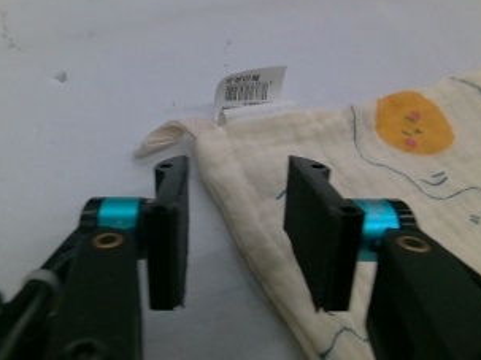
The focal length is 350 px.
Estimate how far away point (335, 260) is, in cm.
7.2
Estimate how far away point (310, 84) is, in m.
0.168
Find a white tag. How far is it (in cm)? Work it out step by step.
Position in the image: (250, 86)
Edge pixels: (214, 102), (282, 85)
Apparent size = √((282 − 214)² + (102 − 85)²) = 70 px
True size ≈ 3.3 cm
Distance = focal length × true size ÷ apparent size = 350 × 3.3 ÷ 70 = 16.5 cm
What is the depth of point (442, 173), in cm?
14.2
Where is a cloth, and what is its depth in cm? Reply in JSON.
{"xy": [426, 187], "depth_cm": 13.8}
